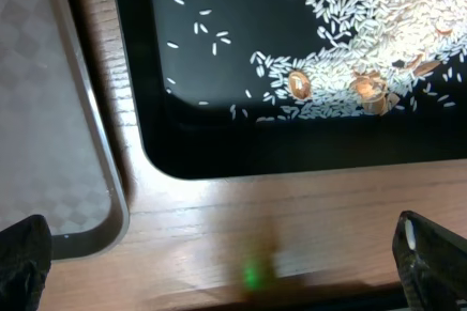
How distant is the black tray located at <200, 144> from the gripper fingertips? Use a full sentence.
Measured from the fingertips, the black tray located at <200, 144> is 0.123 m away.

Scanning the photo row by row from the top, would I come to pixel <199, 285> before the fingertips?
No.

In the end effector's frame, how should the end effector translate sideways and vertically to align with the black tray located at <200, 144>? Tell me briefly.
It's 0.010 m to the left and 0.034 m down.

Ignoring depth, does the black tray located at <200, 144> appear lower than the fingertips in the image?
No.

